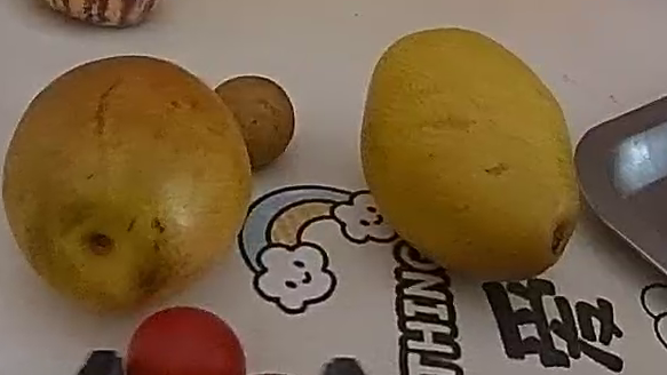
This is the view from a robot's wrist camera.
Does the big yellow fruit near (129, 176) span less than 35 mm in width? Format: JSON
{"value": false}
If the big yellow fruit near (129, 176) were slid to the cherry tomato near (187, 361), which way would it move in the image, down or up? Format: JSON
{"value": "down"}
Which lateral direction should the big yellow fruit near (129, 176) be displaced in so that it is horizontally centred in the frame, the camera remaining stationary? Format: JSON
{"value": "right"}
